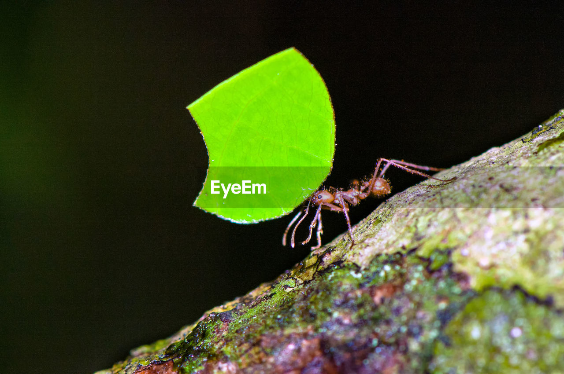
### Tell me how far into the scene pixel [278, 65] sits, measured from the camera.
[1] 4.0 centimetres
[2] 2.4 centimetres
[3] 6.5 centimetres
[1] 4.0 centimetres

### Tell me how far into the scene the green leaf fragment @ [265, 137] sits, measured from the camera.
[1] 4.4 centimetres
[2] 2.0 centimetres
[1] 4.4 centimetres

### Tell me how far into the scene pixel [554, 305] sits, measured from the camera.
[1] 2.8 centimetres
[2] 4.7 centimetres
[1] 2.8 centimetres

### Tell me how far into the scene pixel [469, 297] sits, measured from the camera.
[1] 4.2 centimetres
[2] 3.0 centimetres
[2] 3.0 centimetres

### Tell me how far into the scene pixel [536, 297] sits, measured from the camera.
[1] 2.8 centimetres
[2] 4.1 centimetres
[1] 2.8 centimetres

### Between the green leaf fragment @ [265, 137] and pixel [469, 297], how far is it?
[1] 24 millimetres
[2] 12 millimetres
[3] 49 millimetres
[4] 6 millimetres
[1] 24 millimetres

